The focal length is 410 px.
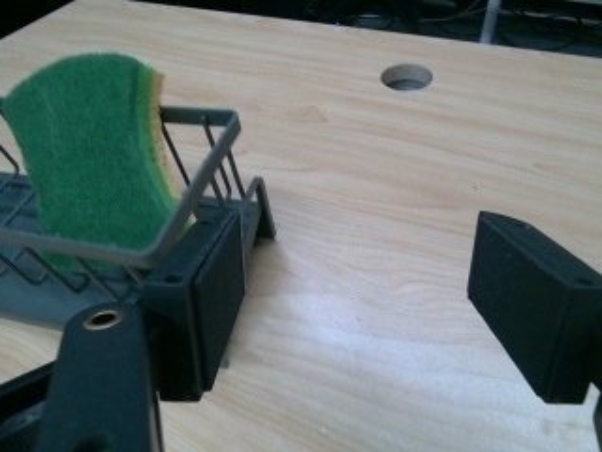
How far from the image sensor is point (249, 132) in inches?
14.45

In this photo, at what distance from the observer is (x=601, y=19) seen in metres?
1.694

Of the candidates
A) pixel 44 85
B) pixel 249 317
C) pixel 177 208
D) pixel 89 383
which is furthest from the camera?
pixel 249 317

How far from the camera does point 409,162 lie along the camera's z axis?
1.040 feet

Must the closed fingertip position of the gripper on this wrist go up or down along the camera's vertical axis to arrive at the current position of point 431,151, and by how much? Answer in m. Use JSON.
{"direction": "up", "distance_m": 0.066}

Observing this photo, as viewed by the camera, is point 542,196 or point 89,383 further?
point 542,196

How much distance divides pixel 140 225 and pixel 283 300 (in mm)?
99

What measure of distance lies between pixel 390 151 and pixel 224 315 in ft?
0.880

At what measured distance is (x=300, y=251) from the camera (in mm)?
275

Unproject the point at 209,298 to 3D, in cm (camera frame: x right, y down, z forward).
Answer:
(-1.7, 1.4, 7.8)

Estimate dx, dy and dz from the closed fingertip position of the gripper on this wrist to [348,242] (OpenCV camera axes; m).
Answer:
(0.017, 0.004, 0.163)

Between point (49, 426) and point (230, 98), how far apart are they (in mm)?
389

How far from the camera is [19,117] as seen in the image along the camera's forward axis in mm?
206

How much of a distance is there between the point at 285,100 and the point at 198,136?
0.089 meters

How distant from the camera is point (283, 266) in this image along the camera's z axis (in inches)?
10.59

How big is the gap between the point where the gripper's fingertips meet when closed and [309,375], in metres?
0.133

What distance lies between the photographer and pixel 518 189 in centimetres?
28.6

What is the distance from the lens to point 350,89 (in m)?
0.393

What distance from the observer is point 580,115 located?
1.079 ft

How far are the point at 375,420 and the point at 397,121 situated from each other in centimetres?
24.5

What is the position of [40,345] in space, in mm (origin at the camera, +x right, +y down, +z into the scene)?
(-157, 72, 255)

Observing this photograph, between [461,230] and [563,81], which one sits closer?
[461,230]

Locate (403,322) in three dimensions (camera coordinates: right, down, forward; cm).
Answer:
(5.9, 5.6, 23.3)

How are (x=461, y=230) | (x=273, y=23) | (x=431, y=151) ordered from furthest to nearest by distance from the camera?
(x=273, y=23)
(x=431, y=151)
(x=461, y=230)

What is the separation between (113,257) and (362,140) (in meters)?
0.235

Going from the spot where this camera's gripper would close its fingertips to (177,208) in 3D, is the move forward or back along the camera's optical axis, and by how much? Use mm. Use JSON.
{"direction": "forward", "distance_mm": 55}

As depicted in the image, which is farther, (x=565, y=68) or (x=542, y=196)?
(x=565, y=68)
